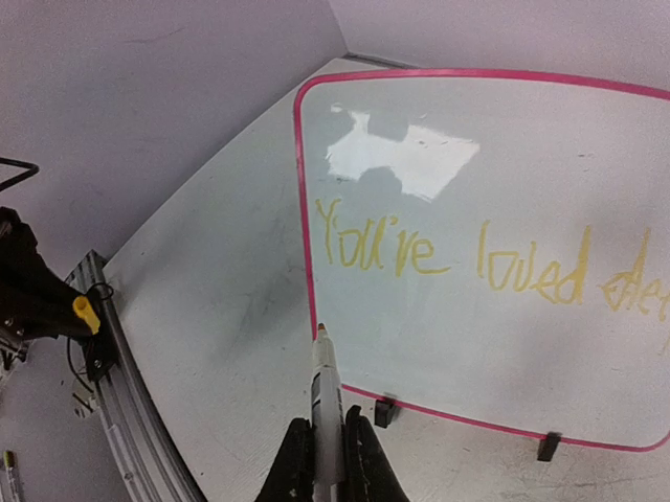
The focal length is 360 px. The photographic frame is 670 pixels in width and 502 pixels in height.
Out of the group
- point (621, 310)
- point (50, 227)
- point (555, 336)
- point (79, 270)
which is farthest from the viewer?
point (79, 270)

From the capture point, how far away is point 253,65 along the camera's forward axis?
679mm

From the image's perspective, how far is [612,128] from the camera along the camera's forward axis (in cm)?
15.1

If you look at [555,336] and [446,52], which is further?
[446,52]

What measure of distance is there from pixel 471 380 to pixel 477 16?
0.527 m

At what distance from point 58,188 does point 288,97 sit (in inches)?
20.13

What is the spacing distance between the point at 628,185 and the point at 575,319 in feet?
0.314

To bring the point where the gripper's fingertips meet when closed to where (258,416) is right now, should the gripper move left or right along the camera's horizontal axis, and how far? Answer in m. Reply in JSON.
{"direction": "left", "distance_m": 0.083}

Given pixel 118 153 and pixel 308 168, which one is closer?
pixel 308 168

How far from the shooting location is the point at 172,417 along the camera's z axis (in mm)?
416

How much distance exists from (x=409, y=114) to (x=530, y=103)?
0.076 meters

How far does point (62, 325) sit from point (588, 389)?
388mm

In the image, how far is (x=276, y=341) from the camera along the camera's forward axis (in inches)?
16.73

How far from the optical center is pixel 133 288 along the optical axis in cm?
58.4

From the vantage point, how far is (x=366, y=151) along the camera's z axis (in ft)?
0.778

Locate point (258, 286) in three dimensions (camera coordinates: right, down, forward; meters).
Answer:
(-0.095, 0.047, 0.482)

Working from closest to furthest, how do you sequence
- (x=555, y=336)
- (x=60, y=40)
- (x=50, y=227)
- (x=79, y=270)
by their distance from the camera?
(x=555, y=336) → (x=60, y=40) → (x=50, y=227) → (x=79, y=270)

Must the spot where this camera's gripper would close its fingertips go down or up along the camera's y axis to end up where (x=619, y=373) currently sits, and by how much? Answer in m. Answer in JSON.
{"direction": "down", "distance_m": 0.038}

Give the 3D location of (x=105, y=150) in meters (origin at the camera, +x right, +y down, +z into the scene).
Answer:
(-0.422, -0.193, 0.576)

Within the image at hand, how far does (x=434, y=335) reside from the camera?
26.5 centimetres

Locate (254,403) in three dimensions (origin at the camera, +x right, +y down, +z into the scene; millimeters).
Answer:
(-85, 177, 391)

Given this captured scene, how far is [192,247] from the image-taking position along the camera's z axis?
0.577 metres

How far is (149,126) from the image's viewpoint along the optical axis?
24.07 inches

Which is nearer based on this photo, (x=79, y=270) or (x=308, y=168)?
(x=308, y=168)

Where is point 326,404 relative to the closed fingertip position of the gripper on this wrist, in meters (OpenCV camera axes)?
(-0.003, -0.006, 0.006)

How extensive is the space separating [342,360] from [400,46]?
2.080 ft

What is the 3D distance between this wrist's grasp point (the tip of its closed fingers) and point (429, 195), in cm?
17.2
